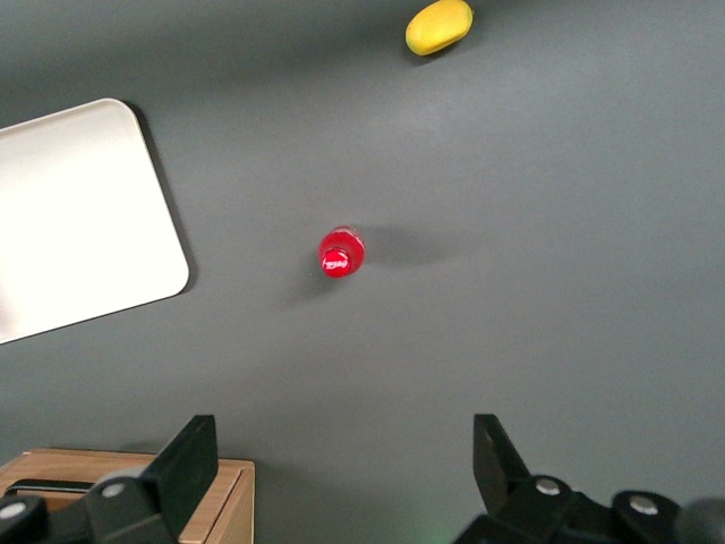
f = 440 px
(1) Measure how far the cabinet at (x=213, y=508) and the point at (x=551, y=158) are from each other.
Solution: The distance from the cabinet at (x=213, y=508) to the point at (x=551, y=158) is 0.624 metres.
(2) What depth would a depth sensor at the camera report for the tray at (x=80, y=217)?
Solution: The distance from the camera to the tray at (x=80, y=217) is 0.582 metres.
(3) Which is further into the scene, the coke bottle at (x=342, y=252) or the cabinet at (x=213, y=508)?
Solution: Given the coke bottle at (x=342, y=252) and the cabinet at (x=213, y=508), the farther one from the lens is the cabinet.
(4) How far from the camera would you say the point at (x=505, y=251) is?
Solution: The distance between the lens and the point at (x=505, y=251) is 0.602 metres.
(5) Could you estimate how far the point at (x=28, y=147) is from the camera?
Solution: The picture puts the point at (x=28, y=147) at a depth of 0.566 metres.
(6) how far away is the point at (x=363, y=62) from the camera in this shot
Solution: From where the picture was taken, the point at (x=363, y=62) is about 0.557 metres away.
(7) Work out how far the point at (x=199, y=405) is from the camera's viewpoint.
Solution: Along the camera's viewing axis, the point at (x=199, y=405) is 0.629 metres out.
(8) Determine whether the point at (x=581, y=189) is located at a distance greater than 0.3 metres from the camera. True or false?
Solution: true
